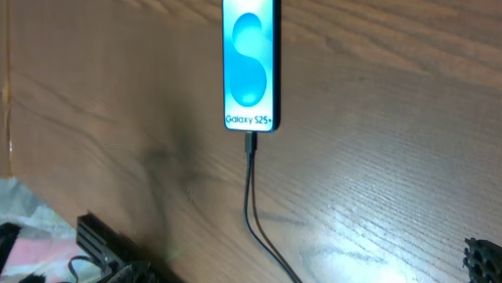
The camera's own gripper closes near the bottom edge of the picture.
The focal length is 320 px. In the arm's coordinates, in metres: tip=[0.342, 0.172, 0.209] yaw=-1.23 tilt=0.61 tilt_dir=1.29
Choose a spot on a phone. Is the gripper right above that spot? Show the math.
Phone: pixel (251, 4)
Spot straight below the gripper: (420, 181)
Gap right in the image ≈ -0.176 m
Gap up in the image ≈ 0.181 m
Image right, in the arm's axes = (cos(yaw), sin(yaw)) = (cos(-1.23), sin(-1.23)) = (0.334, -0.942)
Image up, in the arm's axes = (-sin(yaw), cos(yaw)) = (0.942, 0.334)
Move = gap right × image right + gap up × image up = -0.176 × (0.334, -0.942) + 0.181 × (0.942, 0.334) = (0.112, 0.226) m
New position = tip + move = (0.342, 0.172) + (0.112, 0.226) = (0.454, 0.398) m
Length of the move = √(0.112² + 0.226²) = 0.252 m
Lined up (within 0.02 m)? 0.252 ≥ 0.02, so no
